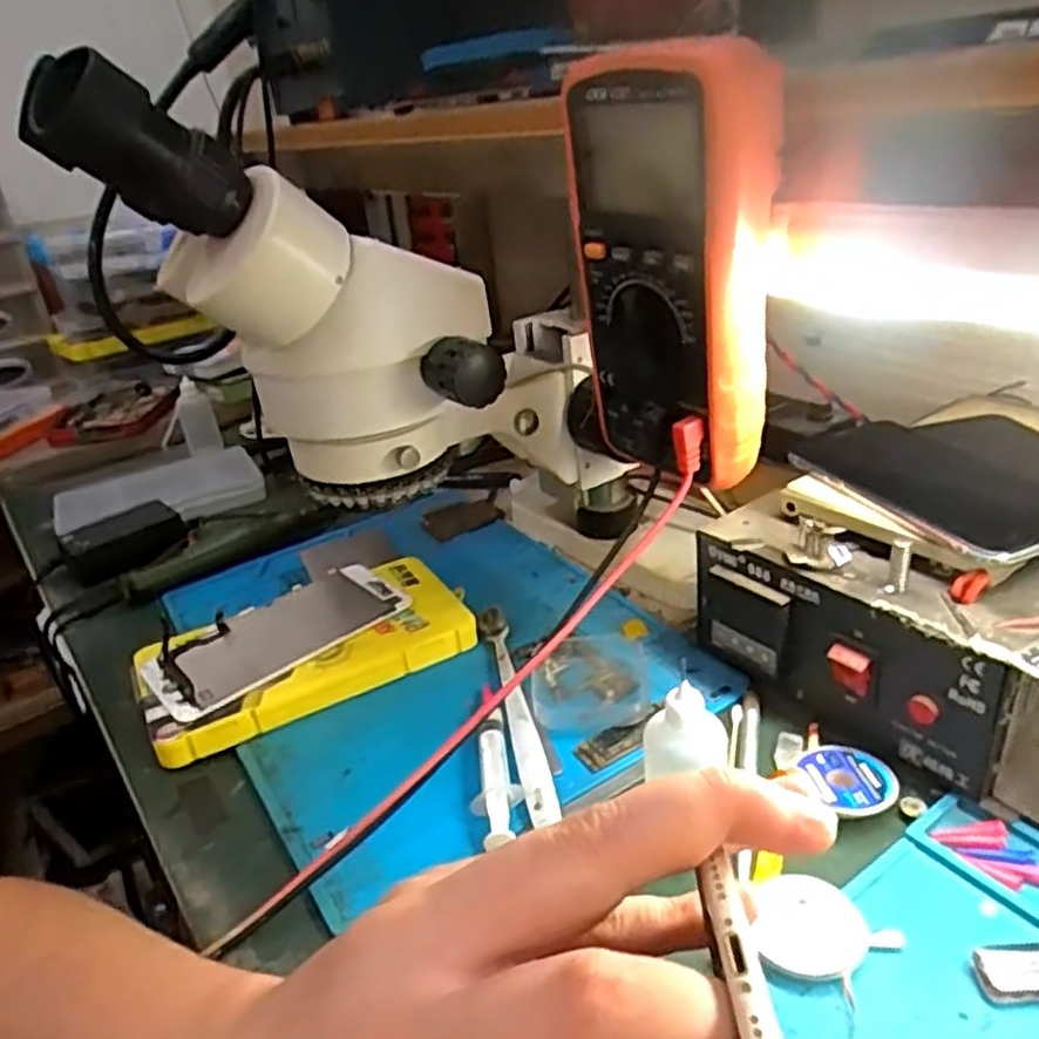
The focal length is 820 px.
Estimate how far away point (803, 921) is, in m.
0.31
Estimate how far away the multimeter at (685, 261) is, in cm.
35.8
